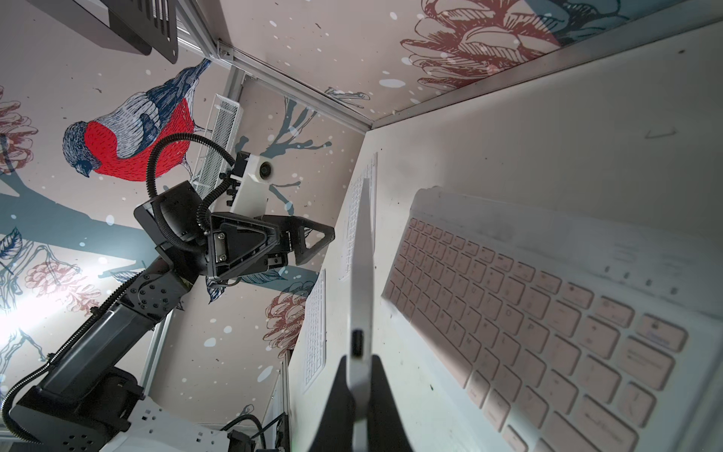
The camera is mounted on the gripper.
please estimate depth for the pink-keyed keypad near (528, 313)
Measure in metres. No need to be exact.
0.15 metres
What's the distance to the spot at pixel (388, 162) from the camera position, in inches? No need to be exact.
20 inches
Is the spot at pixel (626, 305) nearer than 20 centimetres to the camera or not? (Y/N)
Y
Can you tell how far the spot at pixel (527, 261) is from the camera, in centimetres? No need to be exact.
16 centimetres
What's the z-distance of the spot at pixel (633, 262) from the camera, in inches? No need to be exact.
5 inches
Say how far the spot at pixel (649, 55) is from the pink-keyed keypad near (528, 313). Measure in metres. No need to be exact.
0.18 metres
